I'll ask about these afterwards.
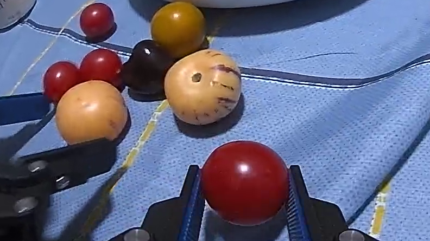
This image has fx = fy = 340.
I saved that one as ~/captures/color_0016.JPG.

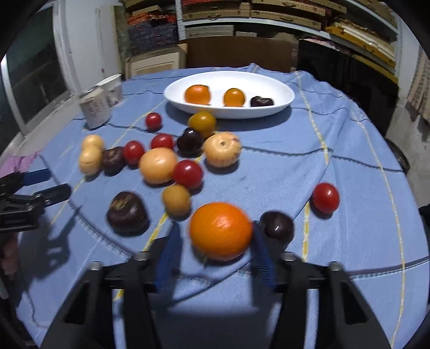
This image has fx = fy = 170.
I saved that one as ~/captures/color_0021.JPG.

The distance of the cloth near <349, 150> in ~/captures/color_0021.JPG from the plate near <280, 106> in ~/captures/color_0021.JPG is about 136 mm.
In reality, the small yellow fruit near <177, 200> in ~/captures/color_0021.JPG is 24 mm wide.
